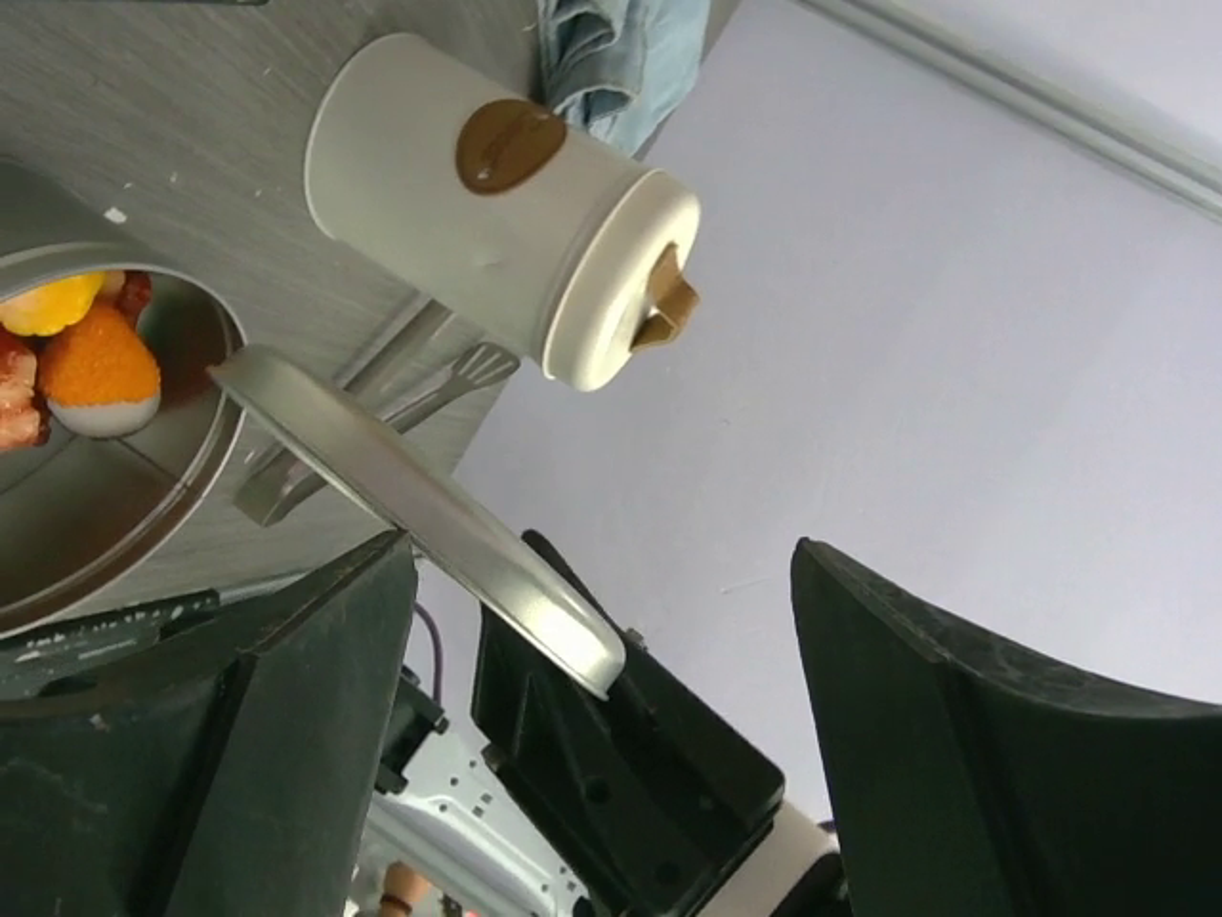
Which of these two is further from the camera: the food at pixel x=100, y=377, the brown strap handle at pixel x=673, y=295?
The brown strap handle
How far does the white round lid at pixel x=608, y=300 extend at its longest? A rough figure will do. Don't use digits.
Four inches
